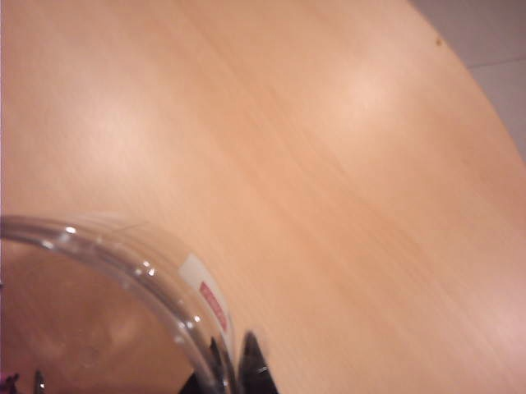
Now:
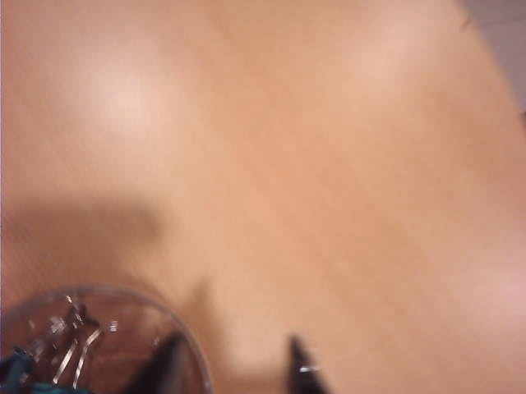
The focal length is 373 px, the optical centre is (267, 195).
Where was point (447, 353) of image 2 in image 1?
[451, 350]
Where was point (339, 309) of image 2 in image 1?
[335, 304]
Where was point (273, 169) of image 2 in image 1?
[262, 165]
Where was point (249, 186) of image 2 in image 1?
[238, 181]
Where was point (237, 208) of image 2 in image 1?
[226, 201]
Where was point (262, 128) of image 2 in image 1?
[251, 126]
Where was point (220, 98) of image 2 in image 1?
[208, 98]
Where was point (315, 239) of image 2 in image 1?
[307, 233]
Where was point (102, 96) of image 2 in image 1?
[89, 93]
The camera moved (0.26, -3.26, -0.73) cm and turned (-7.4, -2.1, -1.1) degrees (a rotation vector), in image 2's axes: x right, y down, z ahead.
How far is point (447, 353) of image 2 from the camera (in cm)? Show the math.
Match in image 1: (451, 350)
Lens distortion: small
Without the rotation = (451, 350) rotated by (7.4, 2.1, 1.1) degrees = (457, 302)
Shift in y = 302 − 353 = -51 px
Pixels from centre = 302 − 195 = 107 px
Depth = (focal length × move down − pixels from centre × move ahead) / shift = (373 × (-3.26) − 107 × (-0.73)) / (-51) = (-1215.98 − (-78.11)) / (-51) = -1137.87 / (-51) = 22.3 cm
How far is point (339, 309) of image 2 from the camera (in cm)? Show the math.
Match in image 1: (335, 304)
Lens distortion: small
Without the rotation = (335, 304) rotated by (7.4, 2.1, 1.1) degrees = (345, 255)
Shift in y = 255 − 309 = -54 px
Pixels from centre = 255 − 195 = 60 px
Depth = (focal length × move down − pixels from centre × move ahead) / shift = (373 × (-3.26) − 60 × (-0.73)) / (-54) = (-1215.98 − (-43.8)) / (-54) = -1172.18 / (-54) = 21.7 cm
